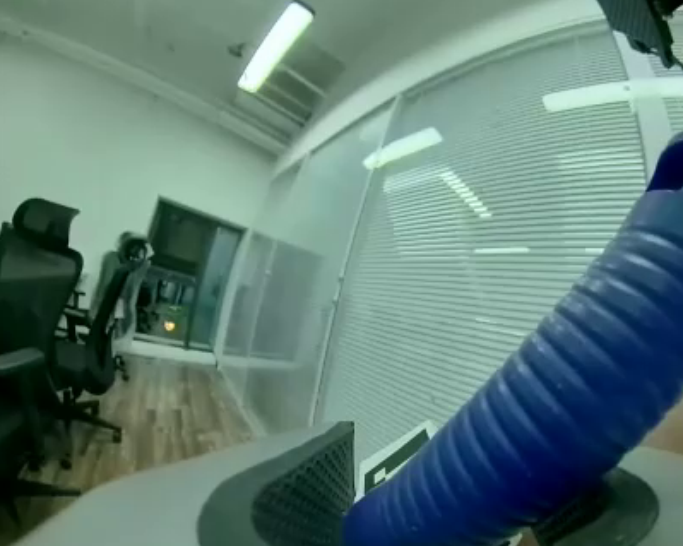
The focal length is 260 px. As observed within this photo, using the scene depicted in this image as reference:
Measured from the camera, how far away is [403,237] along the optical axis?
40.48 inches

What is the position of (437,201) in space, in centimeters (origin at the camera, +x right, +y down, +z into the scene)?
(35.3, -28.4, 92.8)

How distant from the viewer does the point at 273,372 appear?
174.2 cm

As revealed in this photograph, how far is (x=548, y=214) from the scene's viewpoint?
0.550 meters

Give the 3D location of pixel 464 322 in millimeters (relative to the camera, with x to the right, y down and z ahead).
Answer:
(357, 147, 687)

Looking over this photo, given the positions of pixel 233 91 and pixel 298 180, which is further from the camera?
pixel 233 91

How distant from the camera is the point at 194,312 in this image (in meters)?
3.581

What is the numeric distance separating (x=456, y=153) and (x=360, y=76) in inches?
74.59

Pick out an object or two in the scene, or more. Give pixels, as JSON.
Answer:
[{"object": "ribbed blue grip", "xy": [593, 355]}]

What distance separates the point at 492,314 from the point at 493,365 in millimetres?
146

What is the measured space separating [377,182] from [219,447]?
6.350ft

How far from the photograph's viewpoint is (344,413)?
103.5cm

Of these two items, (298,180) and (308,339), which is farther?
(298,180)

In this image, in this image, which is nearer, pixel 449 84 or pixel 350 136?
pixel 449 84

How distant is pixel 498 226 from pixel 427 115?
32.82 inches

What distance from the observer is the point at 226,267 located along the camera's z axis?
3767 mm

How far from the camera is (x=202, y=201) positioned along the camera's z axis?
10.932 feet

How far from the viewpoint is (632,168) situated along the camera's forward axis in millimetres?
365
